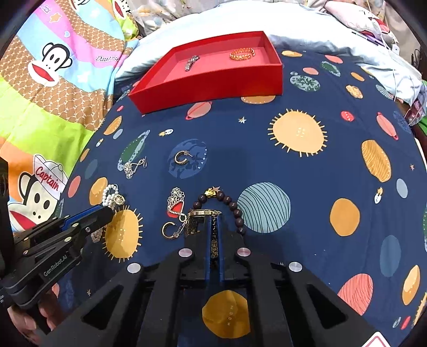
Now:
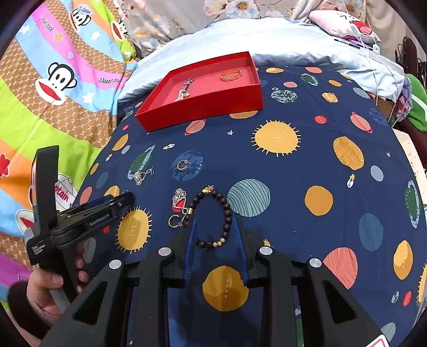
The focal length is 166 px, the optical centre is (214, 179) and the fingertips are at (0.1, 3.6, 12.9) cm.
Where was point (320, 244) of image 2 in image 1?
[341, 270]
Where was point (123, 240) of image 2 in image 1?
[110, 245]
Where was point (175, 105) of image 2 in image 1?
[176, 83]
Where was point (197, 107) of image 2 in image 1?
[202, 87]
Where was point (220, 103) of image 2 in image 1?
[231, 84]
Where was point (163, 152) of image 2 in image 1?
[159, 138]
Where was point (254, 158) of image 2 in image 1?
[272, 155]
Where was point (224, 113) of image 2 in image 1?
[235, 95]
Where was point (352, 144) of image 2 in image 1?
[380, 150]
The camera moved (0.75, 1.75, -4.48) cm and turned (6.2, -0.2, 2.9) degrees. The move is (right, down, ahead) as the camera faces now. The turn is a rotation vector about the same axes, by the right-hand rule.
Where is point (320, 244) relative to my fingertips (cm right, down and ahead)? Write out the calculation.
In image 1: (341, 270)
Lens distortion: too large to triangulate
Depth by eye ≈ 12.9 cm
Right of the camera ≈ 10.4 cm
Down from the camera ≈ 6.3 cm
Offset = (right, down, depth) − fingertips = (10.4, 6.3, 12.9) − (0.1, 3.6, 12.9) = (10.3, 2.7, 0.0) cm
If I closed now, would that point be between the fingertips? no
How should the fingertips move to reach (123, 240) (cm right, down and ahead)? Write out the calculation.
In image 1: (110, 245)
Lens distortion: too large to triangulate
Depth by eye ≈ 19.7 cm
Right of the camera ≈ -12.9 cm
Down from the camera ≈ 8.6 cm
Offset = (right, down, depth) − fingertips = (-12.9, 8.6, 19.7) − (0.1, 3.6, 12.9) = (-13.0, 5.0, 6.8) cm
If I closed now, would that point be between the fingertips? no
